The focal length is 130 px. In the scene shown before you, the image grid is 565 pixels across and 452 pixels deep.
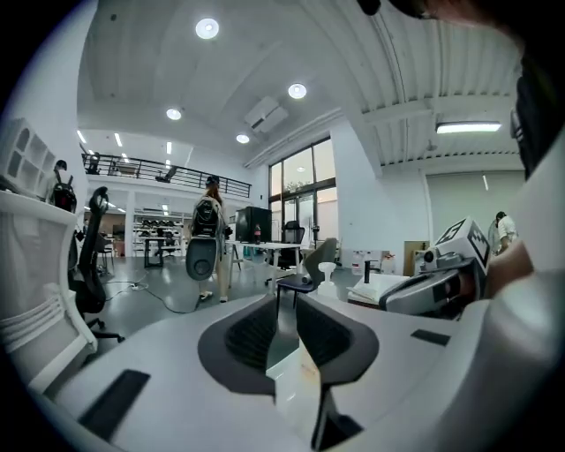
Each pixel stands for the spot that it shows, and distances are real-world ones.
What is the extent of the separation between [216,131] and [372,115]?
247.54 inches

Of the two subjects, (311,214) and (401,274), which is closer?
(401,274)

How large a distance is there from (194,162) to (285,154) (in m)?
4.125

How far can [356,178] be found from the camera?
10.976 ft

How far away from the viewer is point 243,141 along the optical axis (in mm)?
5050

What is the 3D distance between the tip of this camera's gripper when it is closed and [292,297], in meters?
1.911

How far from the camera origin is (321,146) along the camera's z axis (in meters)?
4.474

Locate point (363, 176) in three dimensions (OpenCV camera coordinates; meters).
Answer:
(2.149, -1.404, 3.210)

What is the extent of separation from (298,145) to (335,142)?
5.367 ft

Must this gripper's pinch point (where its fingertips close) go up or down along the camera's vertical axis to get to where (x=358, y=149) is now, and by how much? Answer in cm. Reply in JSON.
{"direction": "up", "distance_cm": 230.8}

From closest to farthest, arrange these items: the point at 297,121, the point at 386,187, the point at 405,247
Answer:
the point at 405,247, the point at 386,187, the point at 297,121

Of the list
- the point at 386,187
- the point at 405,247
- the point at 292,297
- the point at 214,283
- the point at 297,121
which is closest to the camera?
the point at 292,297

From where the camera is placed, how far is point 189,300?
139.1 cm

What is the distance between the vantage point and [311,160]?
4810 mm

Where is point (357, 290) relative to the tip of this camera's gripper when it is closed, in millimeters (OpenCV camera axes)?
(464, 355, 651)

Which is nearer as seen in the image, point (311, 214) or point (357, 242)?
point (357, 242)

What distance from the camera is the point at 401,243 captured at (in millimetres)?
2534

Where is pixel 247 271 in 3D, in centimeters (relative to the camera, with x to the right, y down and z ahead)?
(-87.7, 105.0, 302.3)

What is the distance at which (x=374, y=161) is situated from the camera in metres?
2.327

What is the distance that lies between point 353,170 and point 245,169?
17.858 ft

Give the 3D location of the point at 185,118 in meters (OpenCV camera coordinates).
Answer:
(-4.051, -4.473, 3.806)

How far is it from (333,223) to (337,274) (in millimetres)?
1813

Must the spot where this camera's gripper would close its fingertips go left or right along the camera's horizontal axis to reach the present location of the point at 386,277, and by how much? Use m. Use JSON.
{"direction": "right", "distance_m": 0.890}

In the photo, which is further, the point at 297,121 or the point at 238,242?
the point at 297,121

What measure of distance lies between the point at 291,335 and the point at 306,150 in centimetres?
577.4

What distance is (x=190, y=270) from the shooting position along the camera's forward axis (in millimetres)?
1145

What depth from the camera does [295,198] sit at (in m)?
5.311
